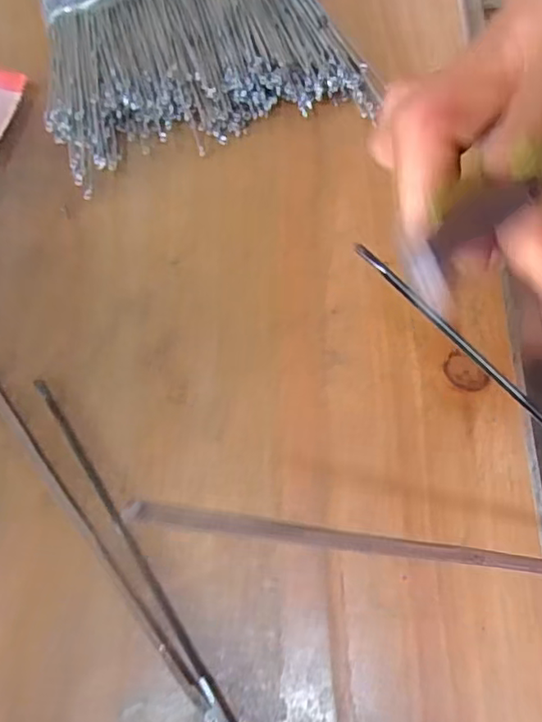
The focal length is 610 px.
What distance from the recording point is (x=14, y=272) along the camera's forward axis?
31.0 cm

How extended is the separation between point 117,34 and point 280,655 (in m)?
0.30

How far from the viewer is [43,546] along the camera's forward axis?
0.27 m

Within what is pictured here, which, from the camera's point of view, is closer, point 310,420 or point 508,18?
point 508,18

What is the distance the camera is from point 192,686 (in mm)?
234

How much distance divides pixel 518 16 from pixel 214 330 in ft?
0.57

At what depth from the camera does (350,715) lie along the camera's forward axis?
22.3 cm

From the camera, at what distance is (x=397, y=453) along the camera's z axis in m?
0.25

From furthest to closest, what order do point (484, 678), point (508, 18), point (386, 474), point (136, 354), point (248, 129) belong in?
point (248, 129) > point (136, 354) > point (386, 474) > point (484, 678) > point (508, 18)

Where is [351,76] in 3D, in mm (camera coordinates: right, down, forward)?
(43, -143, 308)

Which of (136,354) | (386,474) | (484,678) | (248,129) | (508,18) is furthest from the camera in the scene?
(248,129)

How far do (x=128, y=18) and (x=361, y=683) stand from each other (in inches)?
12.84

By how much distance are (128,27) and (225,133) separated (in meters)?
0.07

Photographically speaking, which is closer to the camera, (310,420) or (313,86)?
(310,420)

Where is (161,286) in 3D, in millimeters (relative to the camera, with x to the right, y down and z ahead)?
(-47, -34, 297)

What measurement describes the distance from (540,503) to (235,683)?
0.452 feet

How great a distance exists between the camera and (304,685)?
0.23 metres

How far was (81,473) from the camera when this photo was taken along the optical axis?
0.27m

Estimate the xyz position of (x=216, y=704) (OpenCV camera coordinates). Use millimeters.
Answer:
(-18, 128, 231)

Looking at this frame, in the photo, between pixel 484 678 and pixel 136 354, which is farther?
pixel 136 354

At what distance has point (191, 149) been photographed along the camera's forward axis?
320 millimetres

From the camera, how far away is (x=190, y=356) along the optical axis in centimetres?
28.0

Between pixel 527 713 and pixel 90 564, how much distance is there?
0.18m
